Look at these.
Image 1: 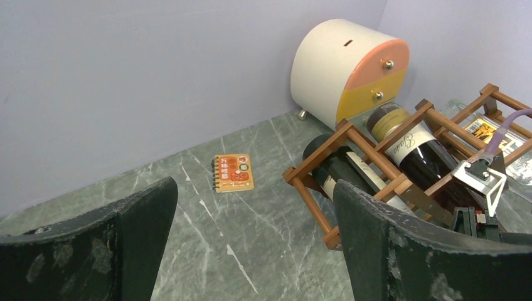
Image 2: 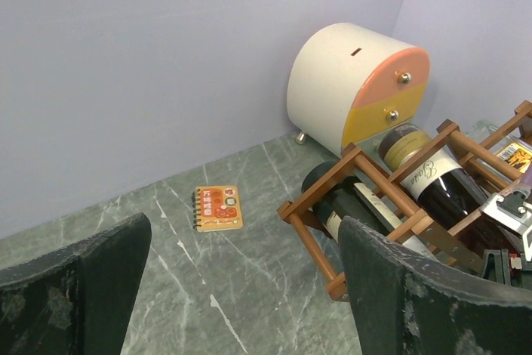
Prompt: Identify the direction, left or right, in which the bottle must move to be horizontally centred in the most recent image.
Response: left

